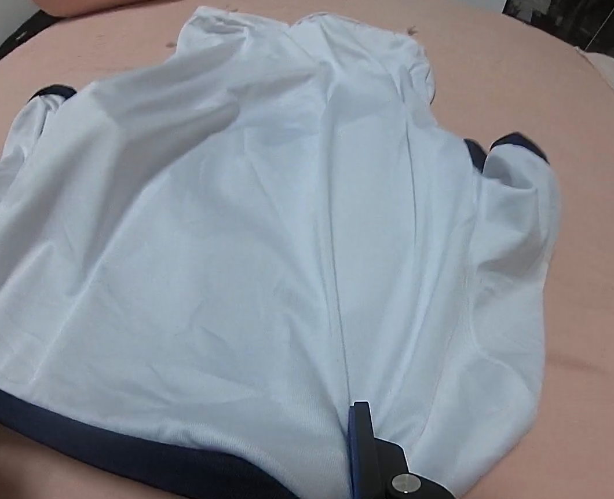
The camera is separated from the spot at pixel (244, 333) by 4.9 in.
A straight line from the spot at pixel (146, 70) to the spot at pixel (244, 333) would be 8.1 in long.
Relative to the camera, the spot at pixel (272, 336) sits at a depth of 4.8 in.
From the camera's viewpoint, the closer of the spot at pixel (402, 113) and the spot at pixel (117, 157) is the spot at pixel (117, 157).
